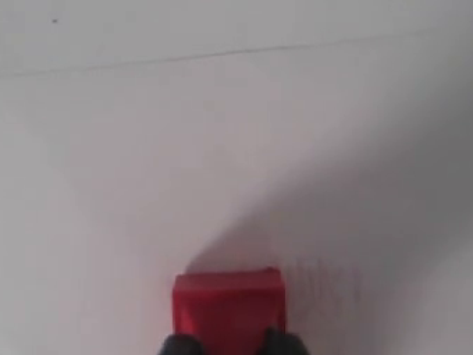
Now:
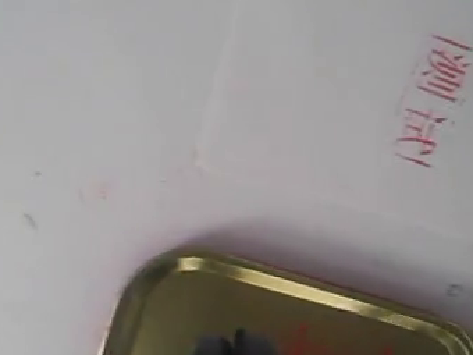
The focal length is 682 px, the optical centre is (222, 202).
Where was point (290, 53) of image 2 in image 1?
out of view
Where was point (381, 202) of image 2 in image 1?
out of view
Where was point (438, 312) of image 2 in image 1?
out of view
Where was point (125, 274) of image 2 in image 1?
out of view
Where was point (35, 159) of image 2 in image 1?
out of view
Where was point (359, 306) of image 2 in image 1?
out of view
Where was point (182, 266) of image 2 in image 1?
out of view
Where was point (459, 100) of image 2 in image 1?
hidden
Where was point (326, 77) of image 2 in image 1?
out of view
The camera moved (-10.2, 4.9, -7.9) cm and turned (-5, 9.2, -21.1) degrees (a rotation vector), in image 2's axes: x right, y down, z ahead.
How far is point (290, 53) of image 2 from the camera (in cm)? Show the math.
Match in image 1: out of view, so can't triangulate
Depth by eye ≈ 21.6 cm
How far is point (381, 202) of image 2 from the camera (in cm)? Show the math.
Match in image 1: out of view, so can't triangulate
Depth by eye ≈ 22.9 cm
